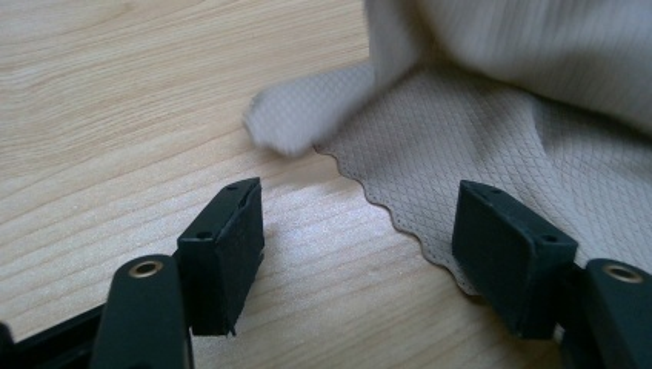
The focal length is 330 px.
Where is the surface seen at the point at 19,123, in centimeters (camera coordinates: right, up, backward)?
(-12.2, 2.4, -13.1)

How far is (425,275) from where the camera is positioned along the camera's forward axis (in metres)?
0.102

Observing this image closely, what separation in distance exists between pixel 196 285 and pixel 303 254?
0.043 metres

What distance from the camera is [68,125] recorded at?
0.131 meters

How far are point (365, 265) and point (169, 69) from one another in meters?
0.120

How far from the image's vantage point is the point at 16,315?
0.314ft

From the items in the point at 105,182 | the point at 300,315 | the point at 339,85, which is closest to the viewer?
the point at 300,315

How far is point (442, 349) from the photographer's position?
0.301 ft

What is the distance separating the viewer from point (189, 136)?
0.129 m

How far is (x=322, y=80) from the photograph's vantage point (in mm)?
141

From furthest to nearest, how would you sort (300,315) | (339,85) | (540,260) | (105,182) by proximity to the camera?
(339,85)
(105,182)
(300,315)
(540,260)

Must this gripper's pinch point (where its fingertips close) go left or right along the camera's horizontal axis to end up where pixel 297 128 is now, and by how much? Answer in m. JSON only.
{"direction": "left", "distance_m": 0.021}

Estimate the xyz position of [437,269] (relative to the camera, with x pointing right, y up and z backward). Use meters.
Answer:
(0.034, -0.026, -0.103)

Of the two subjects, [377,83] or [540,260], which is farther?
[377,83]

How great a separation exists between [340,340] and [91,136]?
0.119 m

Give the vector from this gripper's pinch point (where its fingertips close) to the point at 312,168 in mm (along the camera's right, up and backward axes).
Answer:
(-14, 13, -8)

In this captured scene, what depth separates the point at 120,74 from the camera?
14.6 centimetres

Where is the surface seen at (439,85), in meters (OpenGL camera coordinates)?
(0.048, 0.042, -0.141)

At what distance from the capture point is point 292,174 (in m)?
0.120

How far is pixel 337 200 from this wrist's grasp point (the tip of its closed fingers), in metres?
0.006

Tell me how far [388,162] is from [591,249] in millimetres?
65

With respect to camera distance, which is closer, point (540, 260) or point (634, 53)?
point (540, 260)

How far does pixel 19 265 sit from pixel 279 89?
0.105 metres

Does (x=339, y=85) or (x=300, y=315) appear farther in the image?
(x=339, y=85)

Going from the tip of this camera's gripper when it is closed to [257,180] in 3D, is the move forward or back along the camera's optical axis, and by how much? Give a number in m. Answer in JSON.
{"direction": "back", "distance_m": 0.022}

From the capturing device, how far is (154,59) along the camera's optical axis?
0.151 meters

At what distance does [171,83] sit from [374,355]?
0.431ft
